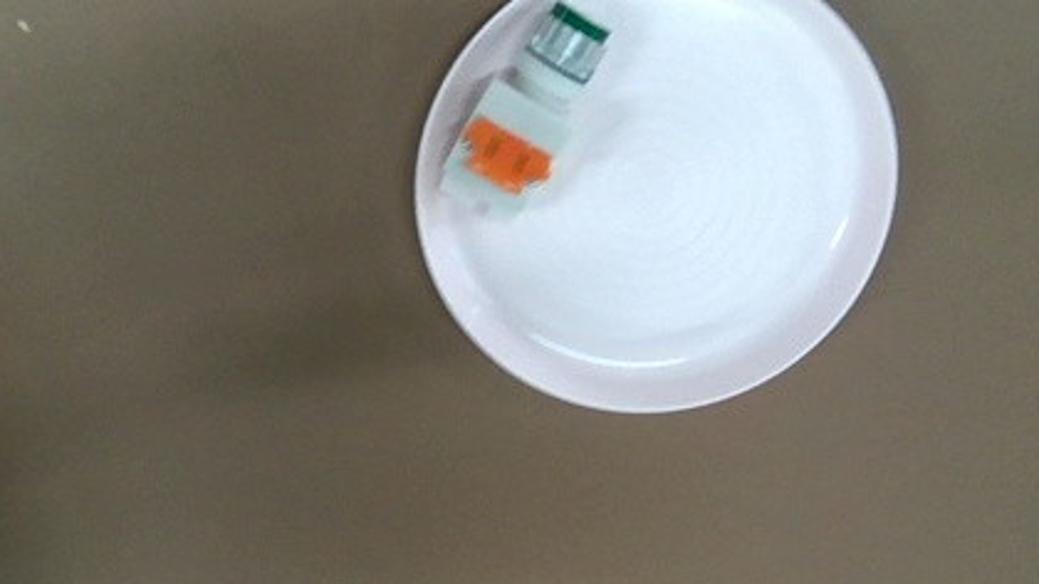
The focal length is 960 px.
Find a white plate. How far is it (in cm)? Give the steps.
Location: (701, 238)
Edge pixels: (484, 351), (827, 8)
Apparent size = √((827 − 484)² + (351 − 8)²) = 485 px
Real size ≈ 18.5 cm
Distance = focal length × real size ÷ apparent size = 960 × 18.5 ÷ 485 = 36.6 cm
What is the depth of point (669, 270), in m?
0.40
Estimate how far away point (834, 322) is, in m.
0.39
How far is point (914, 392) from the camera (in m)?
0.41
